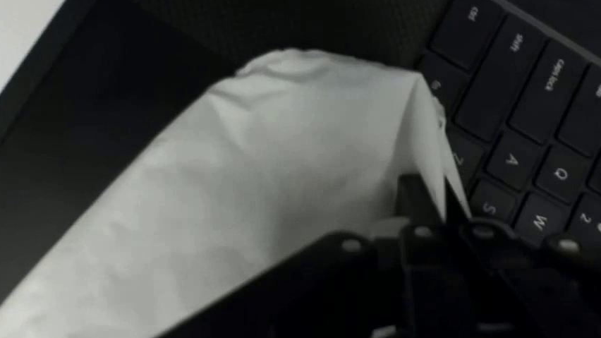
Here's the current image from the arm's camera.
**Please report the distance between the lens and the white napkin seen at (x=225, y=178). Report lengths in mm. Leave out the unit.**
165

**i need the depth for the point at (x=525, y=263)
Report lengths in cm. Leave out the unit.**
10.8

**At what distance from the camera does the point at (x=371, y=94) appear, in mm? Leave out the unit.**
164

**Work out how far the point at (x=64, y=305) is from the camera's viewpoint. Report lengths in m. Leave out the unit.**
0.159

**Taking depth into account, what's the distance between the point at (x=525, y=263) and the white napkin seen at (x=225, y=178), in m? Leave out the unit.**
0.093

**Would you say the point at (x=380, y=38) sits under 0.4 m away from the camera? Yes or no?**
yes

